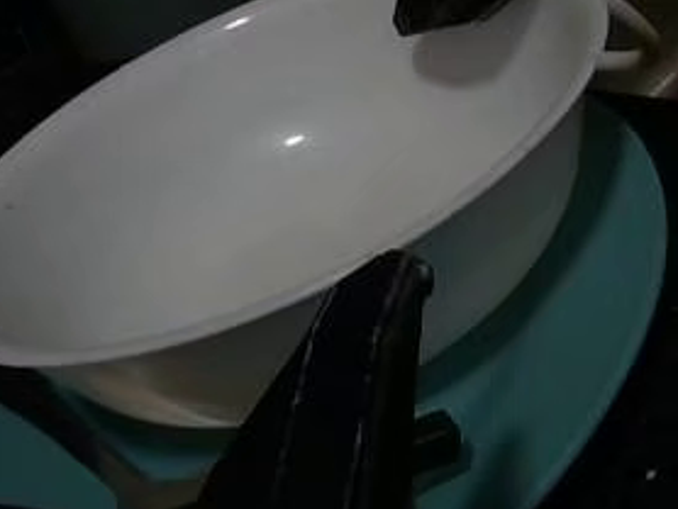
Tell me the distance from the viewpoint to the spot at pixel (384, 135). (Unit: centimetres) about 26.0 cm
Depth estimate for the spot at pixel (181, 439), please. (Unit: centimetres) about 21.5 cm
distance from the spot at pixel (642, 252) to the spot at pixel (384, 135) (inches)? about 3.4 in
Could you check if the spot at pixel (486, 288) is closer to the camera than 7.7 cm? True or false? false
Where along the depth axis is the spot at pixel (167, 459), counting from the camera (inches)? about 8.4 in
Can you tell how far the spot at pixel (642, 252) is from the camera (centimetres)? about 19.5 cm
